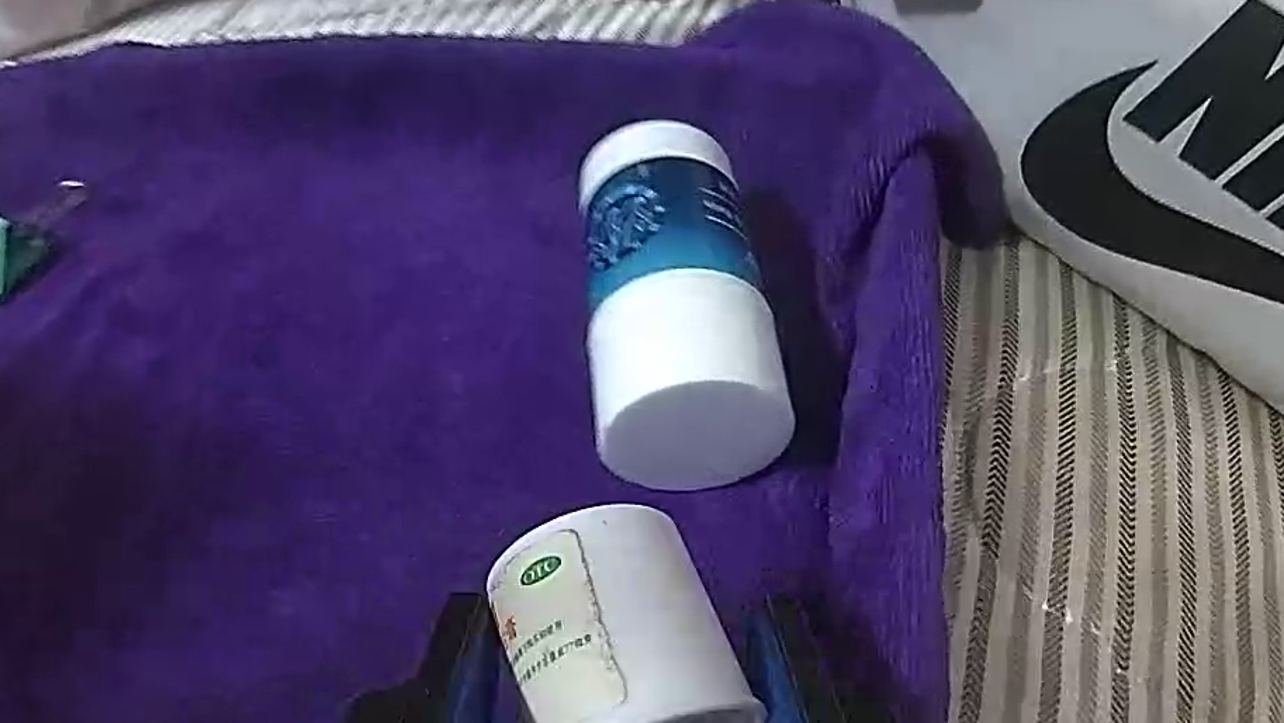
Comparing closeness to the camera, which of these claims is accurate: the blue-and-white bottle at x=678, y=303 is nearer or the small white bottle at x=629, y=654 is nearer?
the small white bottle is nearer
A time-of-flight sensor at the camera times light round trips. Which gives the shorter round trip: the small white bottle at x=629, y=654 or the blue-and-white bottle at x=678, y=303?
the small white bottle
